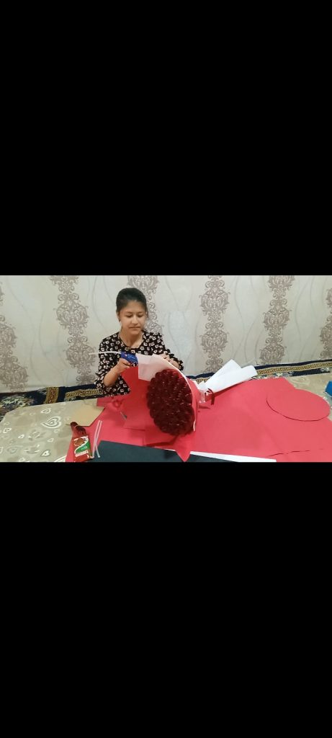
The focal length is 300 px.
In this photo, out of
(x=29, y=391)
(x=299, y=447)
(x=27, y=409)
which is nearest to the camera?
(x=299, y=447)

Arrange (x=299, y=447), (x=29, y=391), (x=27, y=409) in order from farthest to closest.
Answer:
(x=29, y=391) → (x=27, y=409) → (x=299, y=447)

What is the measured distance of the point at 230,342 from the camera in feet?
6.35

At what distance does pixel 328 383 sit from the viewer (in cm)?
155

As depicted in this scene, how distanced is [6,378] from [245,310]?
1497 mm

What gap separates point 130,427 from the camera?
3.53 ft

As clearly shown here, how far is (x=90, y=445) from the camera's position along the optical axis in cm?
105

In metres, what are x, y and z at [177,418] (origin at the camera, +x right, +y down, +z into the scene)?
(0.03, 0.14, 0.84)

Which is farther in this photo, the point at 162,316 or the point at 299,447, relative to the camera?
the point at 162,316

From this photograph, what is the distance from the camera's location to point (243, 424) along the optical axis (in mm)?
1108

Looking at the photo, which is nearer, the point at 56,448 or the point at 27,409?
the point at 56,448

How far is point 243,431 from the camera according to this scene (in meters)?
1.07

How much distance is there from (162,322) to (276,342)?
814mm

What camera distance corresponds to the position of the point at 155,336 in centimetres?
141

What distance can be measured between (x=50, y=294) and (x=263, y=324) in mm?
1311

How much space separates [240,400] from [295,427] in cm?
25

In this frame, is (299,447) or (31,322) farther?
(31,322)

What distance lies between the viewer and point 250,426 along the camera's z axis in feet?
3.59

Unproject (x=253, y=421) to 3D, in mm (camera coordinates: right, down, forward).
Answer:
(333, 198, 1125)

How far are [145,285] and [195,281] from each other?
286 mm

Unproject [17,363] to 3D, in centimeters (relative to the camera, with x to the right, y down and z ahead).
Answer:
(-86, -3, 172)

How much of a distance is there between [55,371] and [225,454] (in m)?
1.21

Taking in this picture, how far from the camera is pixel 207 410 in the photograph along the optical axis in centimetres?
118
